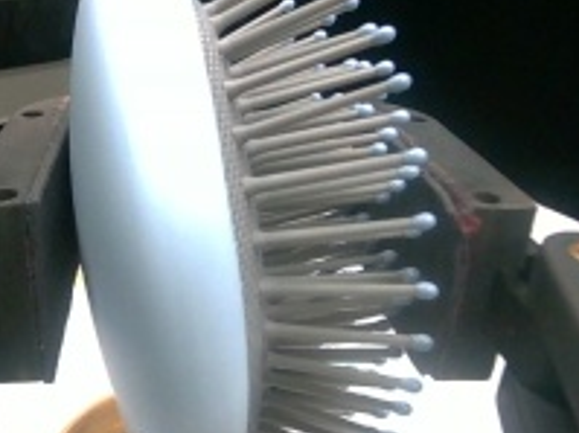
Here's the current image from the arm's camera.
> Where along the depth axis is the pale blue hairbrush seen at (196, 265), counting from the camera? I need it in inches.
Depth: 2.9 inches.
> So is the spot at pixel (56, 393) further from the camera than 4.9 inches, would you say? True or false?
true
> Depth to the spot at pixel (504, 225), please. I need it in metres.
Roughly 0.087 metres.
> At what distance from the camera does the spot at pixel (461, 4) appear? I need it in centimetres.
It's 131.5 centimetres away.
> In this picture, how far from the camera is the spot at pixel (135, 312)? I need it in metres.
Maybe 0.076 metres.
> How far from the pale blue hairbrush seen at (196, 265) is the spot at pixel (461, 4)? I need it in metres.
Best guess: 1.360 metres.
